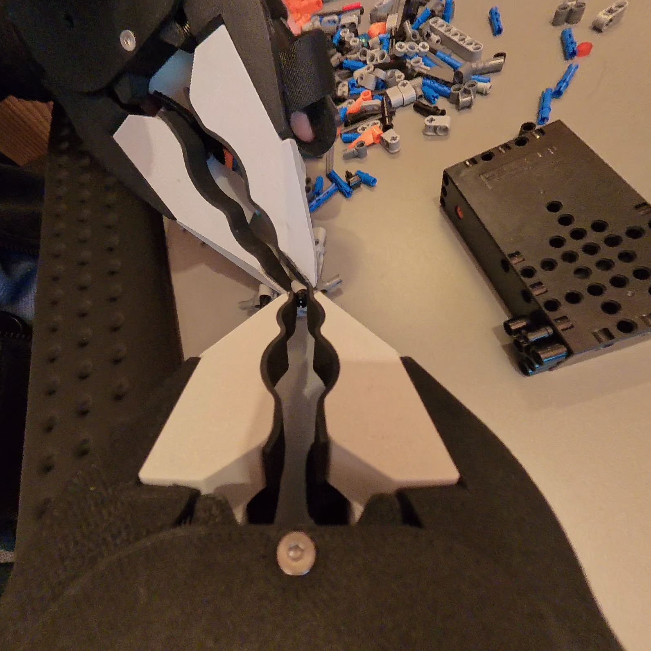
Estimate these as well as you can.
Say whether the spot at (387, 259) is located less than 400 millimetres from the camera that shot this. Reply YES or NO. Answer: YES.
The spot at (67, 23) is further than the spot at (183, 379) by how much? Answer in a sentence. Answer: With the spot at (183, 379) set to zero depth, the spot at (67, 23) sits at 29 millimetres.
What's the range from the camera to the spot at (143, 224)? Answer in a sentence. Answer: Relative to the camera, the spot at (143, 224) sits at a depth of 226 millimetres.
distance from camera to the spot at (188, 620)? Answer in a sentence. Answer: Along the camera's viewing axis, the spot at (188, 620) is 41 millimetres out.
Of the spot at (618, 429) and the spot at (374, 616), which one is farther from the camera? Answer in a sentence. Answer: Of the spot at (374, 616) and the spot at (618, 429), the camera is farther from the spot at (618, 429).
